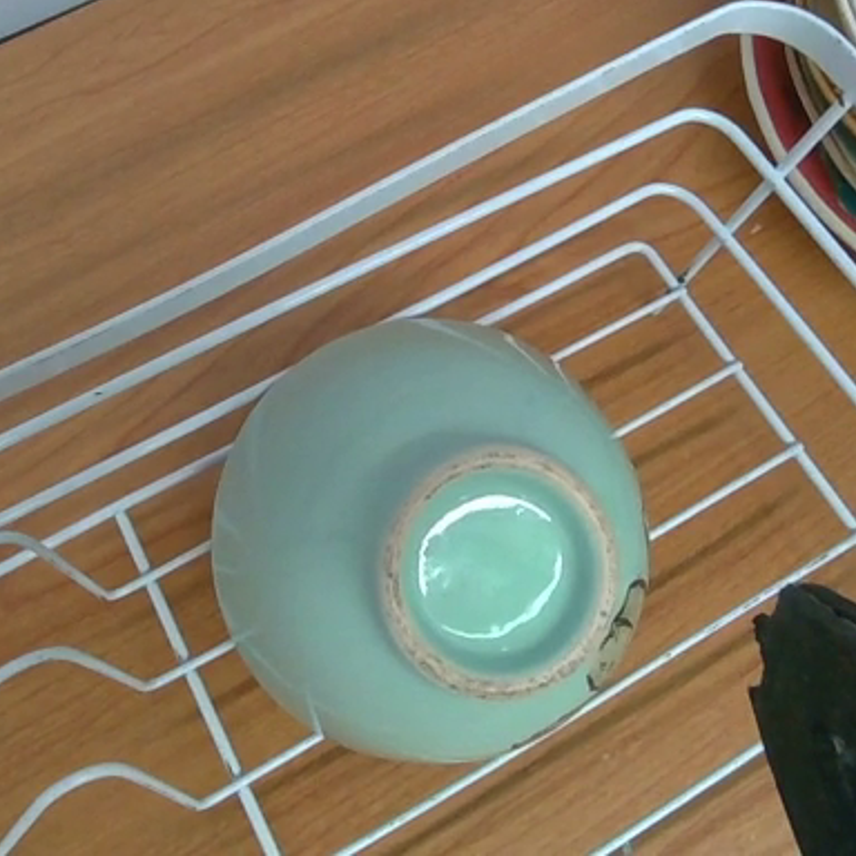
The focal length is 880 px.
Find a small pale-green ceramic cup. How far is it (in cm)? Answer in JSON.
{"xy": [431, 556], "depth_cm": 18.5}
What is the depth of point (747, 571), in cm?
27.3
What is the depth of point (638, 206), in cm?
32.4
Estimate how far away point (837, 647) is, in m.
0.079
